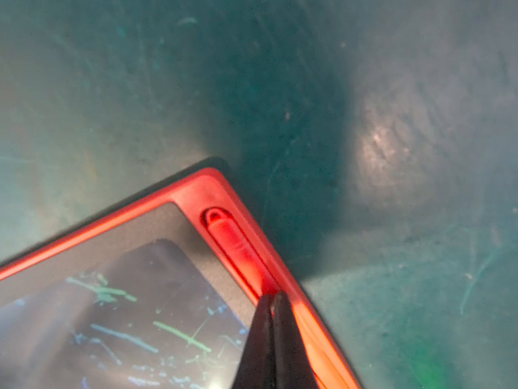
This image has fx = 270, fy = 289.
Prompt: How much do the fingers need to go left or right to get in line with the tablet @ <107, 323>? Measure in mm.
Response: 64 mm to the left

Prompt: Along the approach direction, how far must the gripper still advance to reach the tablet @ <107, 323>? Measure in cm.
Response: Roughly 0.5 cm

